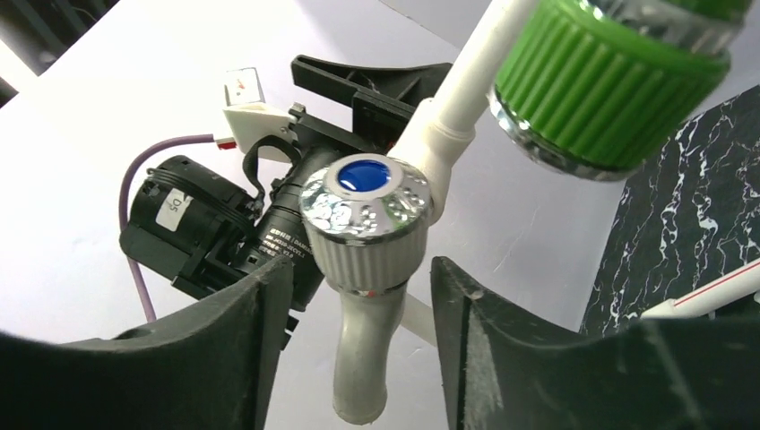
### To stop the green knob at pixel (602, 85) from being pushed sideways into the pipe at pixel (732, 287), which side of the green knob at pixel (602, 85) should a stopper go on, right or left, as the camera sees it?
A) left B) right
B

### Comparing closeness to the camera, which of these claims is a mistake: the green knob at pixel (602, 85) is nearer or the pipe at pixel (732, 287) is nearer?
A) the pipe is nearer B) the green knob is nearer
A

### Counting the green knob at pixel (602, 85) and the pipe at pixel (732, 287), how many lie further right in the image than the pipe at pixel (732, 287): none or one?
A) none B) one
A

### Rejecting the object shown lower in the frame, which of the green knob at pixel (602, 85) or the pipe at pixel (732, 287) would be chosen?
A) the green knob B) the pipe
A

